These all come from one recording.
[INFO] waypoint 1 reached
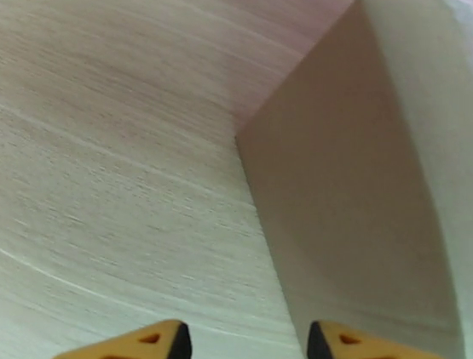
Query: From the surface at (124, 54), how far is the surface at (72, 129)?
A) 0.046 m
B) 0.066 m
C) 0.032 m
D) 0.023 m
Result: B)
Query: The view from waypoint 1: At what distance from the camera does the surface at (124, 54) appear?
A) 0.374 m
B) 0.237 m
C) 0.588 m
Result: B)
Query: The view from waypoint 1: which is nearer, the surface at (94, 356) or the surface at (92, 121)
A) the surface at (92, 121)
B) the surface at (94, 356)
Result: B)
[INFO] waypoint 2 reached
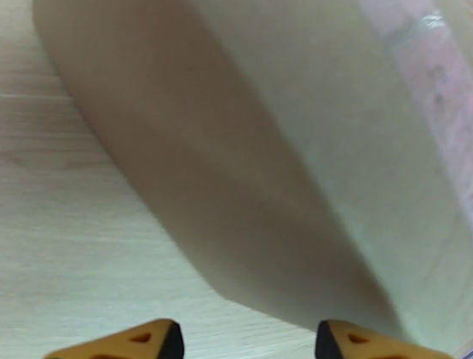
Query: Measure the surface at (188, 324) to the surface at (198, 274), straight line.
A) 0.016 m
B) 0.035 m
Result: B)
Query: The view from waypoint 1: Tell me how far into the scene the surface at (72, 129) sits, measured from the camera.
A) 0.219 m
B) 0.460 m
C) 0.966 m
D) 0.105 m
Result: A)
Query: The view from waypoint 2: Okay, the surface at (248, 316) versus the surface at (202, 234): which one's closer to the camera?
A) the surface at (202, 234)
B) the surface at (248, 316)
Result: A)
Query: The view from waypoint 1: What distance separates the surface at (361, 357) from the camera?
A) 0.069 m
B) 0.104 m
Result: A)
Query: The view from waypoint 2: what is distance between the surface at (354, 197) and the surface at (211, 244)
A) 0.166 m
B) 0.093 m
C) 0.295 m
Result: B)
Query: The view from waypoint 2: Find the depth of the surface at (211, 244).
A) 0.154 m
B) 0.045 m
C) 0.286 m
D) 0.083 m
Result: A)
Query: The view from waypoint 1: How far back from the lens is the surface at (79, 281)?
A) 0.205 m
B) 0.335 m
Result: A)
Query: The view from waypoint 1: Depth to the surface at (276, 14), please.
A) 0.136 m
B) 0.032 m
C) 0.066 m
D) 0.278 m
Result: D)
